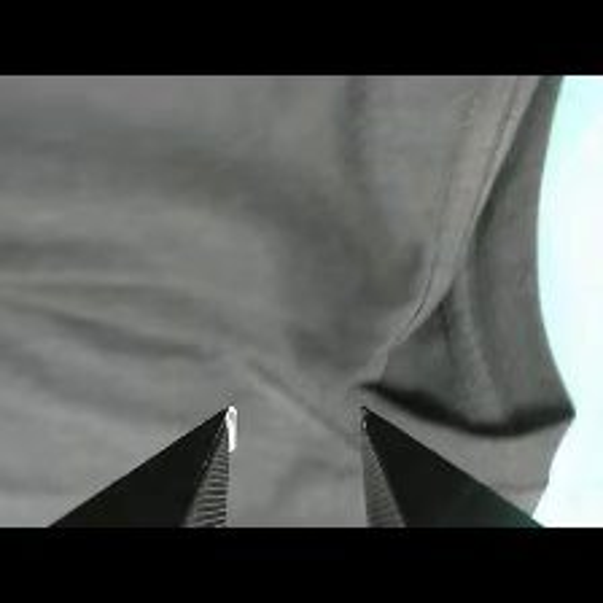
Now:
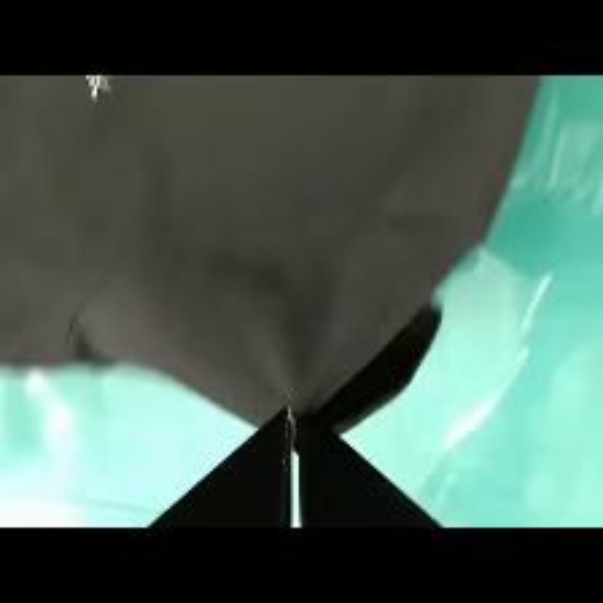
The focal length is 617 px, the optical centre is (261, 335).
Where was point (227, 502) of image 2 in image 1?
on the gripper
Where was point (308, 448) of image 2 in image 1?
on the gripper
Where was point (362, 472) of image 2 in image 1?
on the gripper
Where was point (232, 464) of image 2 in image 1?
on the gripper
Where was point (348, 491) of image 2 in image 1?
on the gripper
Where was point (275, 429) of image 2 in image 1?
on the gripper
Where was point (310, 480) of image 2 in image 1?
on the gripper
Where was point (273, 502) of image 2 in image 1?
on the gripper
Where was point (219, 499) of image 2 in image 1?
on the gripper
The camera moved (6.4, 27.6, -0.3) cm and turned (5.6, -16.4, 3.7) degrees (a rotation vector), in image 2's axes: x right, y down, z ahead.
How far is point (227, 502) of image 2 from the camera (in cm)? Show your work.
In image 1: it moves with the camera, so can't triangulate
Depth by eye: about 11.1 cm
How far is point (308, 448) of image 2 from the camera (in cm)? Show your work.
In image 1: it moves with the camera, so can't triangulate
Depth by eye: about 14.5 cm
